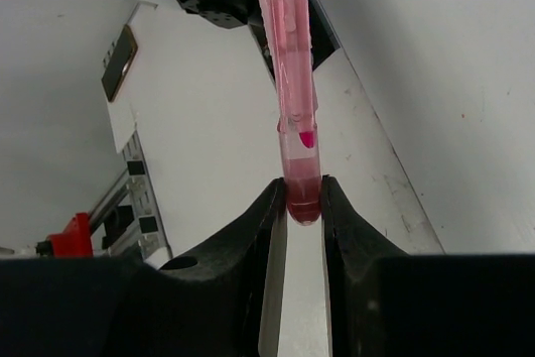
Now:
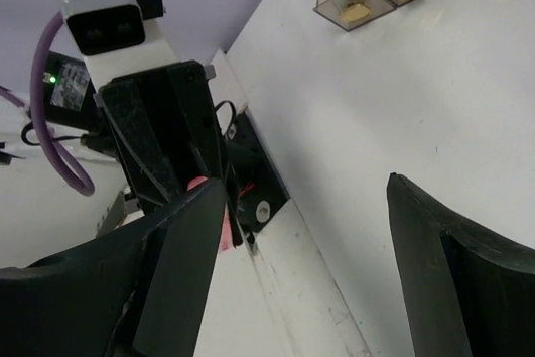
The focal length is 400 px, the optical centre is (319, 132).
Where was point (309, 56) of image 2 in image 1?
out of view
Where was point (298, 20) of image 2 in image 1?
out of view
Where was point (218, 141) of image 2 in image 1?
moved
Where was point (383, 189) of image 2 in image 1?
[471, 45]
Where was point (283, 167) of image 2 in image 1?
[330, 8]
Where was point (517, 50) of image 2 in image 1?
out of view
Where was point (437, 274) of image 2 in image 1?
on the gripper
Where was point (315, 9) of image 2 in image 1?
out of view
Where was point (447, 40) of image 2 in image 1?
out of view
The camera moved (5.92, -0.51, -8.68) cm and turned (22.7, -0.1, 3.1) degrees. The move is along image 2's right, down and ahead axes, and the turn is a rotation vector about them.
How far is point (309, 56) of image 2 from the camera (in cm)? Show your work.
In image 1: out of view, so can't triangulate
Estimated depth ≈ 57.1 cm
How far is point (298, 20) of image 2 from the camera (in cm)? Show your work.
In image 1: out of view, so can't triangulate
Estimated depth ≈ 61.3 cm
